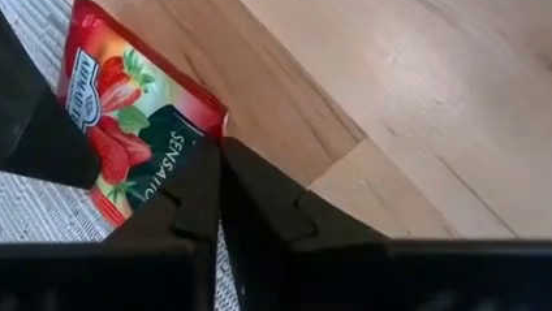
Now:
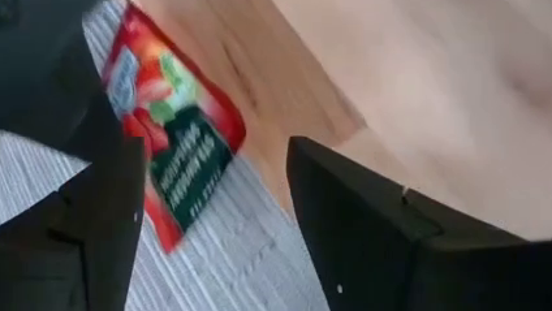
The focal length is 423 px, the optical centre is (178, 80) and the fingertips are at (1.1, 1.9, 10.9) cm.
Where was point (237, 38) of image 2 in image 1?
[198, 43]
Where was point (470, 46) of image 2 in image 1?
[486, 21]
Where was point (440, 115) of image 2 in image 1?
[458, 115]
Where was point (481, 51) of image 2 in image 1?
[501, 26]
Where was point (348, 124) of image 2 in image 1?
[343, 137]
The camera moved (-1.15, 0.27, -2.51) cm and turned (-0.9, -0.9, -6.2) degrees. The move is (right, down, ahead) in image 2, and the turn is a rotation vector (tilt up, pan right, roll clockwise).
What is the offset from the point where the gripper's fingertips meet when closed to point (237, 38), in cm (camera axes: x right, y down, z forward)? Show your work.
In image 1: (198, 43)
Lens distortion: small
Corrected for the turn = (198, 43) rotated by (0.9, 0.9, 6.2) degrees = (209, 39)
Parallax in x = 209 - 237 = -28 px
Pixels from centre = 209 - 178 = 31 px
Depth = (focal length · move right - pixels from centre · move ahead) / parallax = (423 · (-1.15) - 31 · (-2.51)) / (-28) = (-486.45 - (-77.81)) / (-28) = -408.64 / (-28) = 14.6 cm
Right of the camera = (x - centre x) · depth / focal length = (237 - 178) · 14.6 / 423 = 2.0 cm
Down from the camera = (y - centre y) · depth / focal length = (38 - 80) · 14.6 / 423 = -1.4 cm
Offset = (right, down, depth) - fingertips = (2.0, -1.4, 14.6) - (1.1, 1.9, 10.9) = (0.9, -3.3, 3.7) cm
If I closed now, would that point be between the fingertips? no
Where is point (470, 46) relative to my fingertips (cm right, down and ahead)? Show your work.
In image 1: (486, 21)
Lens distortion: small
Corrected for the turn = (486, 21) rotated by (0.9, 0.9, 6.2) degrees = (502, 48)
Parallax in x = 502 - 470 = 32 px
Pixels from centre = 502 - 178 = 324 px
Depth = (focal length · move right - pixels from centre · move ahead) / parallax = (423 · (-1.15) - 324 · (-2.51)) / 32 = (-486.45 - (-813.24)) / 32 = 326.79 / 32 = 10.2 cm
Right of the camera = (x - centre x) · depth / focal length = (470 - 178) · 10.2 / 423 = 7.0 cm
Down from the camera = (y - centre y) · depth / focal length = (46 - 80) · 10.2 / 423 = -0.8 cm
Offset = (right, down, depth) - fingertips = (7.0, -0.8, 10.2) - (1.1, 1.9, 10.9) = (5.9, -2.7, -0.7) cm
If I closed now, would that point be between the fingertips? no
